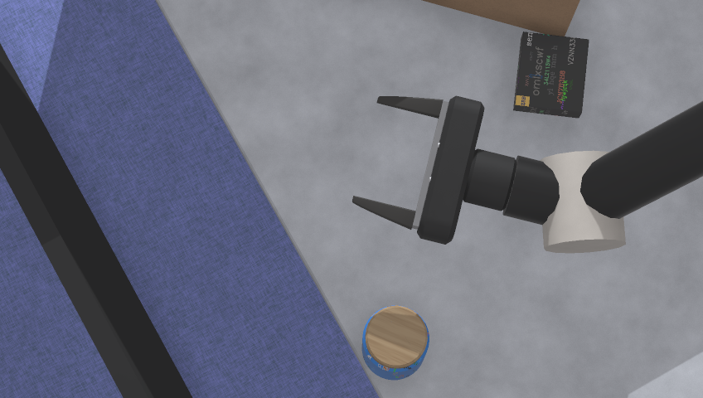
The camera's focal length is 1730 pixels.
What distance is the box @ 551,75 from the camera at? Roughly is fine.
6 feet
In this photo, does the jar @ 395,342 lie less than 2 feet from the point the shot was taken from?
nope
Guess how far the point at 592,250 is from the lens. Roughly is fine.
6 feet
